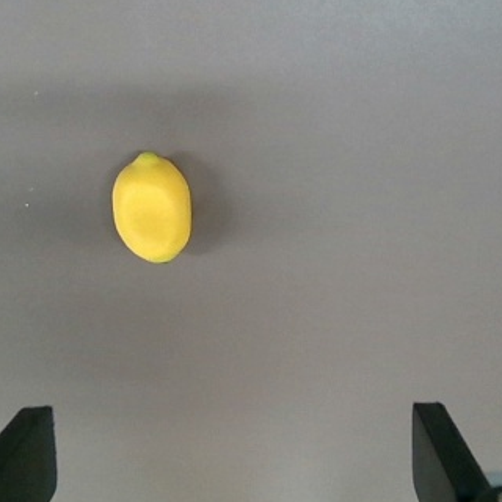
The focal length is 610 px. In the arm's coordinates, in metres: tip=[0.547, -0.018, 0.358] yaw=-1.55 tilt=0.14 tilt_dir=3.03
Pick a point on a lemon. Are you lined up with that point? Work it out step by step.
Lemon: pixel (152, 215)
Spot straight below the gripper: (264, 156)
Offset right in the picture: about -0.087 m
Offset up in the picture: about -0.036 m
Picture right, in the arm's axes = (cos(yaw), sin(yaw)) = (cos(-1.55), sin(-1.55)) = (0.021, -1.000)
Picture up, in the arm's axes = (-sin(yaw), cos(yaw)) = (1.000, 0.021)
Move = offset right * picture right + offset up * picture up = -0.087 * (0.021, -1.000) + (-0.036) * (1.000, 0.021) = (-0.038, 0.086) m
New position = tip + move = (0.547, -0.018) + (-0.038, 0.086) = (0.509, 0.068) m
Distance to move = sqrt((-0.038)^2 + 0.086^2) = 0.094 m
Lined up (within 0.02 m)? 0.094 >= 0.02, so no
